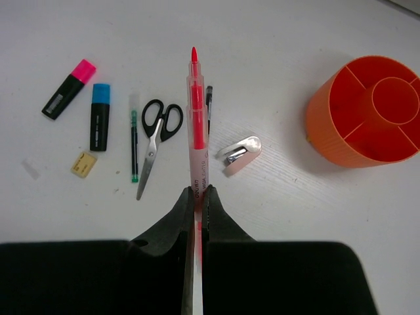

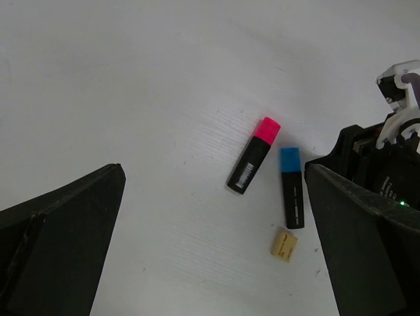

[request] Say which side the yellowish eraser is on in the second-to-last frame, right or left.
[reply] left
